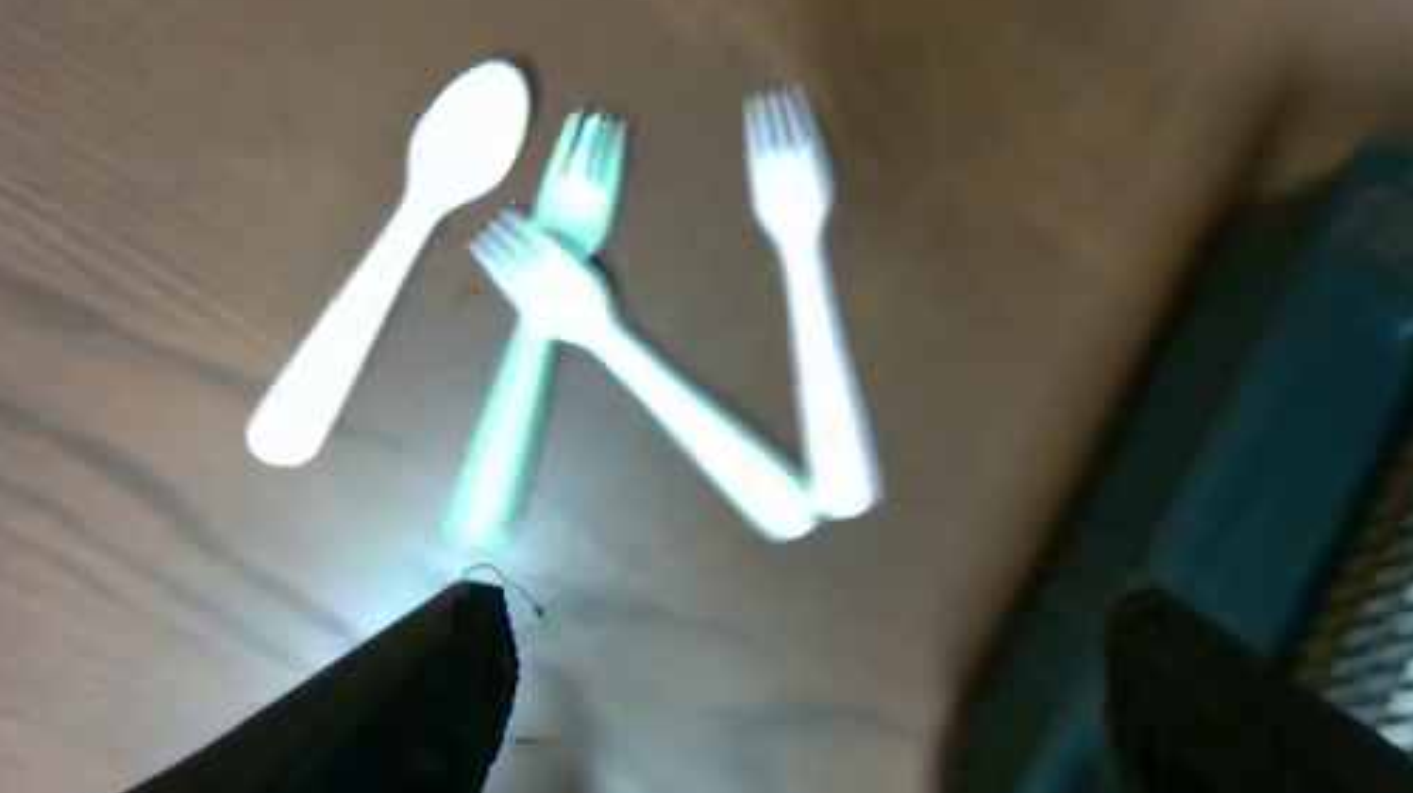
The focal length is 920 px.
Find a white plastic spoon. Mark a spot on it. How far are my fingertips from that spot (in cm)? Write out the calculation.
Where the fingertips would meet: at (786, 633), depth ≈ 9.5 cm
White plastic spoon: at (477, 120), depth ≈ 32.4 cm
Ahead = object depth − fingertip depth = 32.4 − 9.5 = 22.9 cm
Right of the fingertips ≈ -11.1 cm
Down from the fingertips ≈ -10.0 cm
Total distance = √(ahead² + right² + down²) = √(22.9² + (-11.1)² + (-10.0)²) = 27.3 cm
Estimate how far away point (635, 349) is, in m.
0.336
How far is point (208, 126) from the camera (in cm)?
32.0
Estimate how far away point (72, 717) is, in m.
0.321
